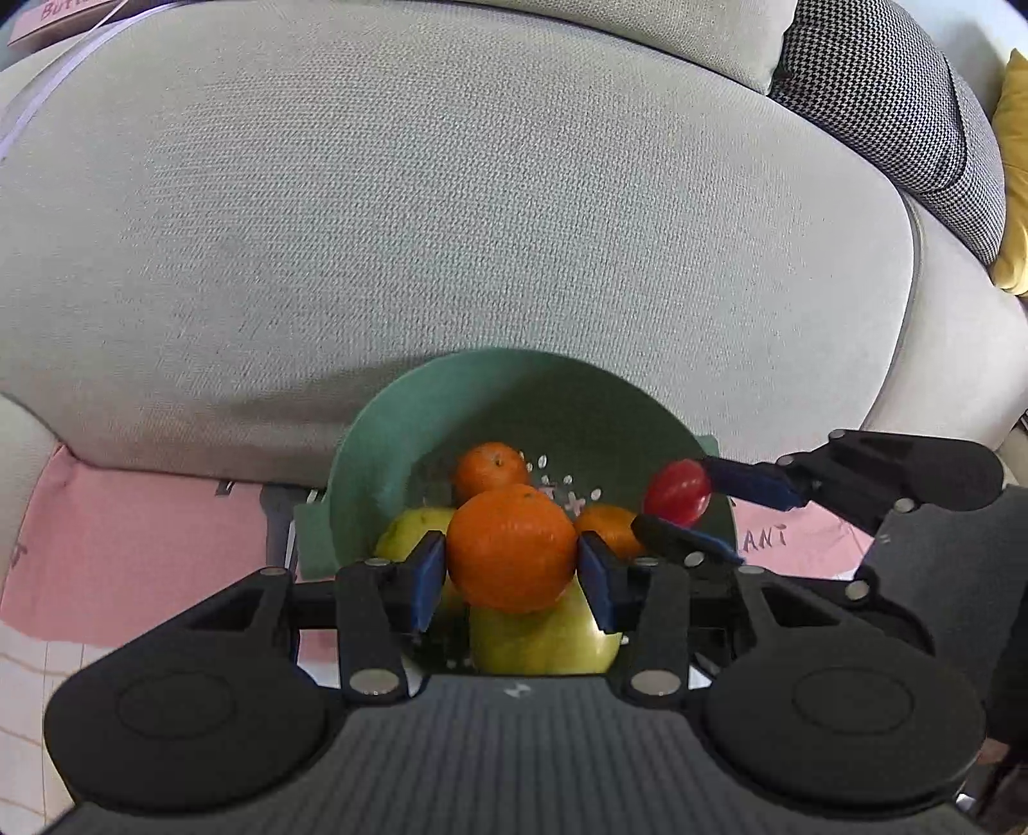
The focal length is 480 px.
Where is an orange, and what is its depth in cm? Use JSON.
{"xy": [512, 540], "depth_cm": 13.4}
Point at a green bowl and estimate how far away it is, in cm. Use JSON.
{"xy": [594, 439], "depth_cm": 29.6}
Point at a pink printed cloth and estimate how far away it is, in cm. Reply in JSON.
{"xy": [180, 532], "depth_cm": 23.7}
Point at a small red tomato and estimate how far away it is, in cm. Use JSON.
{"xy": [680, 491], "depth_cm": 19.3}
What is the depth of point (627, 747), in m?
0.05
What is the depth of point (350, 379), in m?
0.26
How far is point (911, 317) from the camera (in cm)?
37.0
